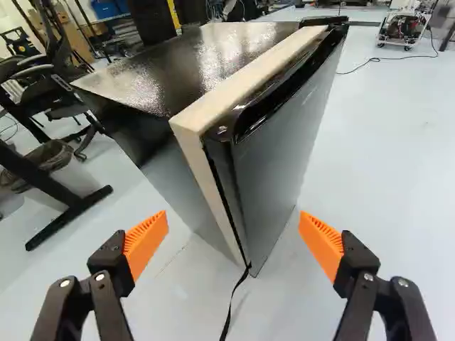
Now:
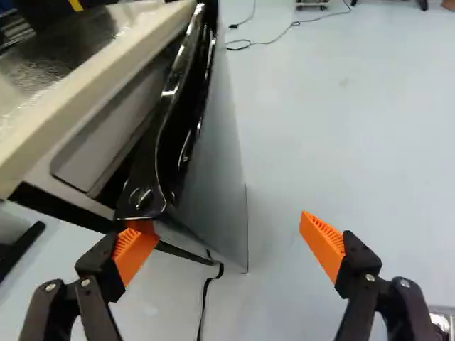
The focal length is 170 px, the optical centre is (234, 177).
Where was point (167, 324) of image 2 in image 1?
[195, 313]
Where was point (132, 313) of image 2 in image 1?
[166, 291]
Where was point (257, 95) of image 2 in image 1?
[323, 120]
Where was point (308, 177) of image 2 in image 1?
[369, 213]
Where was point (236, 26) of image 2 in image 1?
hidden
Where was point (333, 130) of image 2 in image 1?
[405, 171]
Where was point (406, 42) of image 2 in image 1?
out of view
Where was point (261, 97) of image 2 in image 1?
[328, 123]
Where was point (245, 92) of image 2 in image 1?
hidden
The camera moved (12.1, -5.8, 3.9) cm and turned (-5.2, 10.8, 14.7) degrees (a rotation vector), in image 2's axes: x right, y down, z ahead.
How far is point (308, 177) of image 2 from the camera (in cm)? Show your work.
Match in image 1: (369, 213)
Lens distortion: small
Corrected for the turn = (369, 213) rotated by (5.2, -10.8, -14.7) degrees = (325, 167)
Disparity in x = 325 - 308 = 17 px
Pixels from centre = 325 - 234 = 91 px
Depth = (focal length * move right - pixels from centre * move ahead) / disparity = (170 * 12.1 - 91 * 3.9) / 17 = (2057 - 354.9) / 17 = 1702.1 / 17 = 100.1 cm
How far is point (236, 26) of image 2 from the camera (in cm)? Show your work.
Match in image 1: hidden, so can't triangulate
Estimated depth ≈ 231.2 cm
